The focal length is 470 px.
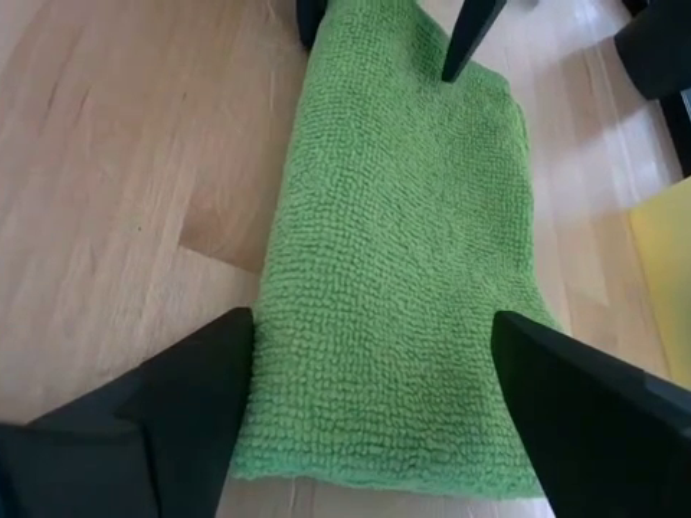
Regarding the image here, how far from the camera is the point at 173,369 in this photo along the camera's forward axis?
77 mm

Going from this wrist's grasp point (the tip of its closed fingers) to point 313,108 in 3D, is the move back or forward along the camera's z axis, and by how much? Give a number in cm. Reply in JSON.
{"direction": "forward", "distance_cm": 2.2}

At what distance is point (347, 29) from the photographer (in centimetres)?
15.0

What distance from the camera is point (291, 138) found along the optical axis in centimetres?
13.2

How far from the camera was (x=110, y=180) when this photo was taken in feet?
0.33

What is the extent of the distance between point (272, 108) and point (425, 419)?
9.7 centimetres

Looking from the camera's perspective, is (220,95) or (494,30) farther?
(494,30)

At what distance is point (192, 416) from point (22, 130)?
2.65 inches

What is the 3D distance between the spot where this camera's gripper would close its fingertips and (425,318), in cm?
2.2

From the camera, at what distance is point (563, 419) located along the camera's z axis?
0.254 feet

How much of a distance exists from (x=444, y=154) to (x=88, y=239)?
118mm

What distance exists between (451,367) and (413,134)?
0.08 m

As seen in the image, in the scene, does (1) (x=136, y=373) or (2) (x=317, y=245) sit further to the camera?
(2) (x=317, y=245)

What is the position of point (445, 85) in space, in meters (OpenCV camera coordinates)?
(0.038, -0.067, 0.181)

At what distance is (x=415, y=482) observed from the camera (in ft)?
0.35

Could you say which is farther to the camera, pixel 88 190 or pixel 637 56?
pixel 637 56

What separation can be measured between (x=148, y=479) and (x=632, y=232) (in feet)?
1.12

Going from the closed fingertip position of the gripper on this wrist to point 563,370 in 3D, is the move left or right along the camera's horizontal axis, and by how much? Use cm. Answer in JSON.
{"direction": "right", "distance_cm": 3.0}

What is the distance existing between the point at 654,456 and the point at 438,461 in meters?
0.06

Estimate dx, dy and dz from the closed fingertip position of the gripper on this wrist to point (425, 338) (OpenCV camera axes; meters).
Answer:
(0.015, 0.003, 0.012)

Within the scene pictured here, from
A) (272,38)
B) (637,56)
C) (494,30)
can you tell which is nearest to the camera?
(272,38)

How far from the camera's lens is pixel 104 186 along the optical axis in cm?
9.8

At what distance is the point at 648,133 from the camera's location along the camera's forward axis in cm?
43.9

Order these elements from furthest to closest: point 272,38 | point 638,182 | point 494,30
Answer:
point 638,182 > point 494,30 > point 272,38

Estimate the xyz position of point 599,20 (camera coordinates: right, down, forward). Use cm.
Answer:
(24.3, -22.8, 45.1)

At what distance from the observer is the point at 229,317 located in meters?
0.10

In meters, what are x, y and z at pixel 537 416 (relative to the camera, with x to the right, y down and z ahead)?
(0.035, 0.029, 0.086)
